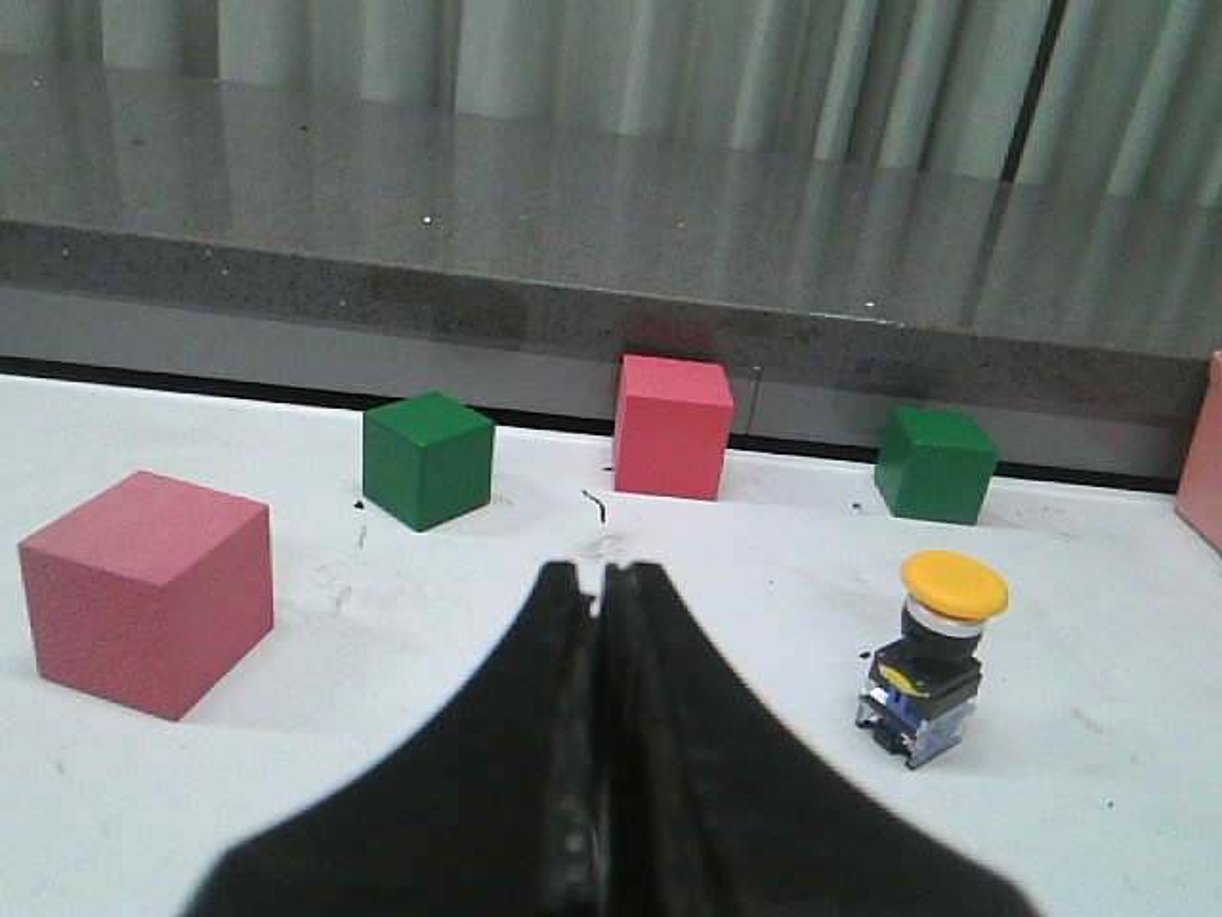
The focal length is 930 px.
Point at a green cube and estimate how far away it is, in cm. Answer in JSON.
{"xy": [426, 440], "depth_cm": 44.9}
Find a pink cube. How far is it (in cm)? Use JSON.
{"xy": [146, 581], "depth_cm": 31.2}
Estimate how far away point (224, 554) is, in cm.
34.0
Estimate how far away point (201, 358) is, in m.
0.571
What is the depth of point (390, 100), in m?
1.101
